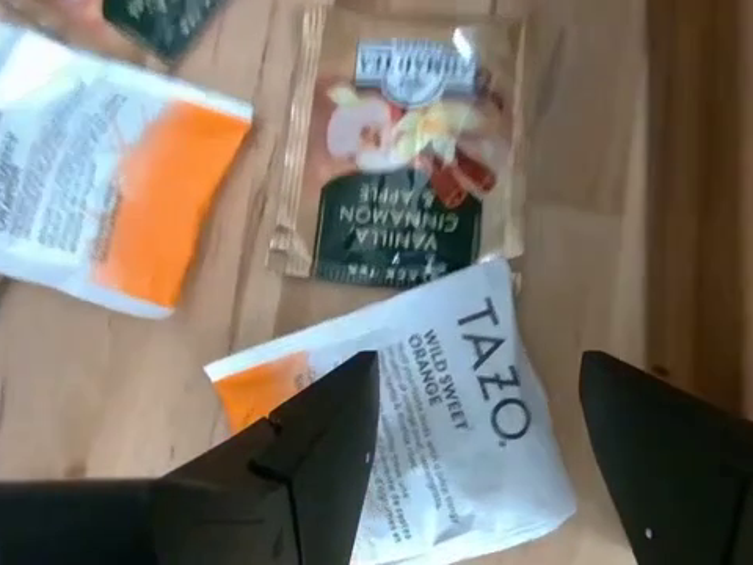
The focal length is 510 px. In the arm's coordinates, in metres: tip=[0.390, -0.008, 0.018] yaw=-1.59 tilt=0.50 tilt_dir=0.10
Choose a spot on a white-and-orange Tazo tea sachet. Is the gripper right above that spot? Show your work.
White-and-orange Tazo tea sachet: pixel (88, 149)
Going straight down, the gripper lands at: (487, 365)
Gap right in the image ≈ -0.107 m
Gap up in the image ≈ 0.057 m
Image right, in the arm's axes = (cos(yaw), sin(yaw)) = (cos(-1.59), sin(-1.59)) = (-0.019, -1.000)
Image up, in the arm's axes = (-sin(yaw), cos(yaw)) = (1.000, -0.019)
Move = gap right · image right + gap up · image up = -0.107 · (-0.019, -1.000) + 0.057 · (1.000, -0.019) = (0.059, 0.106) m
Target = tip + move = (0.390, -0.008) + (0.059, 0.106) = (0.449, 0.098) m
Length of the move = √(0.059² + 0.106²) = 0.121 m
Lined up (within 0.02 m)? 0.121 ≥ 0.02, so no
